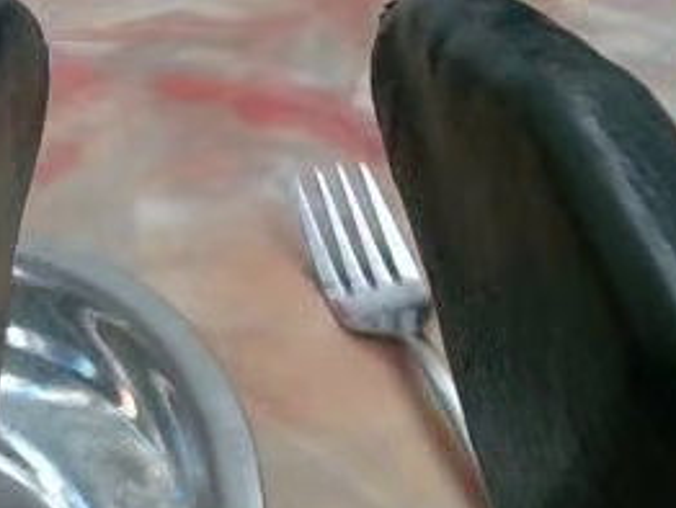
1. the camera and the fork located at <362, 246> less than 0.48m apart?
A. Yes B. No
A. Yes
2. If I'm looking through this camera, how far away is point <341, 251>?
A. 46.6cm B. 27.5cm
B. 27.5cm
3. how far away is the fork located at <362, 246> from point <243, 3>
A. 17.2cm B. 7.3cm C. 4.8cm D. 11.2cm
A. 17.2cm
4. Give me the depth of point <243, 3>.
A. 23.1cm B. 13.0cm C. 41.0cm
C. 41.0cm
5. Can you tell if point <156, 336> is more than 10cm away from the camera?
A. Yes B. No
A. Yes
